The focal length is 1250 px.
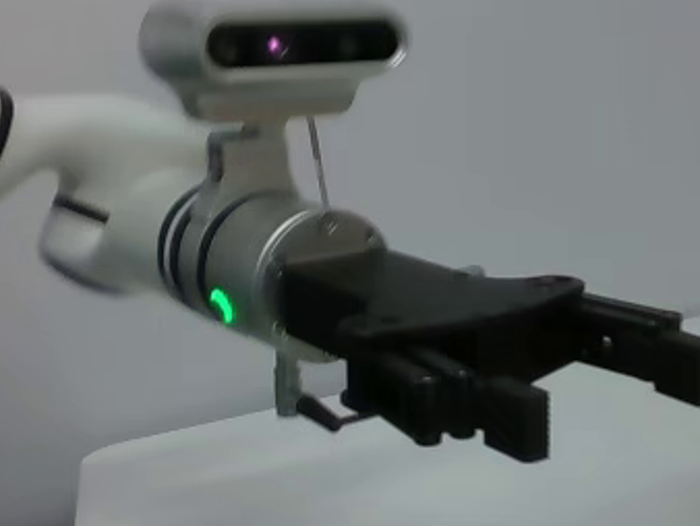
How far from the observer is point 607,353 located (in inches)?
16.08

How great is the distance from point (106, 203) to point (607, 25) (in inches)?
19.21

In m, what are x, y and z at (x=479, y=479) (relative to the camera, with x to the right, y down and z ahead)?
(0.071, 0.119, 0.682)

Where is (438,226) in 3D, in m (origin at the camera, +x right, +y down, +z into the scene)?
(0.064, -0.027, 0.911)

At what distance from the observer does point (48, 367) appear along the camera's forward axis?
0.88 metres

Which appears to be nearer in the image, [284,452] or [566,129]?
[284,452]

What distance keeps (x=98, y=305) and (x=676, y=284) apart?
42.7 cm

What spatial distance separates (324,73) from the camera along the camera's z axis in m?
0.44

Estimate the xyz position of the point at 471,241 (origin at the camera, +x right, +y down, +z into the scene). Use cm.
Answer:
(8.9, -1.6, 91.6)

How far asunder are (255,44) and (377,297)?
9.7 cm

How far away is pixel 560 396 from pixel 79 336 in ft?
1.08

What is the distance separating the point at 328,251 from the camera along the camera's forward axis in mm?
457

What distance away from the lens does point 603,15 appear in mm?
900

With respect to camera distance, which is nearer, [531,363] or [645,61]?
[531,363]

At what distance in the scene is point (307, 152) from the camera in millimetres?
887

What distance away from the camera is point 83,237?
542mm

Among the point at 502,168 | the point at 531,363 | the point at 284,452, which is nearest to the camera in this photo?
the point at 531,363

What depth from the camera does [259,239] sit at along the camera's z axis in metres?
0.46

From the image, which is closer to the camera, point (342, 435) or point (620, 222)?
point (342, 435)

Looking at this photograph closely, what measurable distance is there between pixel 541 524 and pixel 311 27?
0.29 m

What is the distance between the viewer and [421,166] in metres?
0.90

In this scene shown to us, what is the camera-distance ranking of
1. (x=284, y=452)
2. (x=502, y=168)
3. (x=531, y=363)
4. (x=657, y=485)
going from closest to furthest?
1. (x=531, y=363)
2. (x=657, y=485)
3. (x=284, y=452)
4. (x=502, y=168)

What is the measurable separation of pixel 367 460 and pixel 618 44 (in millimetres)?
370
